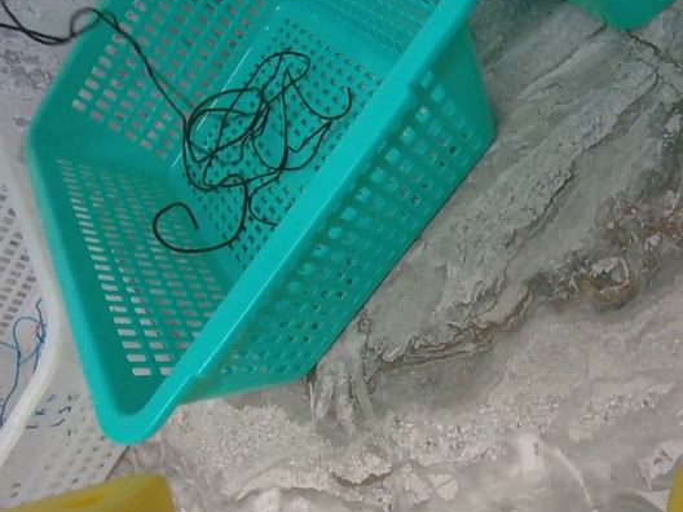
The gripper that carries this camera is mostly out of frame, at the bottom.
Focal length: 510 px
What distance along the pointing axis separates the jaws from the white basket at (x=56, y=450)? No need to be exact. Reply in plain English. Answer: Something like 19 cm.
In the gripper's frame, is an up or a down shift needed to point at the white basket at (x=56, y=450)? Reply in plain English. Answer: It's down.
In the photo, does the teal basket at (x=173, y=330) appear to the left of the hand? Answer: yes
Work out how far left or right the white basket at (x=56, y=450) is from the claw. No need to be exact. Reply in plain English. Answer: It's 24 cm left.
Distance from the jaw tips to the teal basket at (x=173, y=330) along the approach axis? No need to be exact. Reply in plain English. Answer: 19 cm or so.
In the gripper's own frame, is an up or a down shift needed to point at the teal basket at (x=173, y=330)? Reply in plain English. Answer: You'd move down.
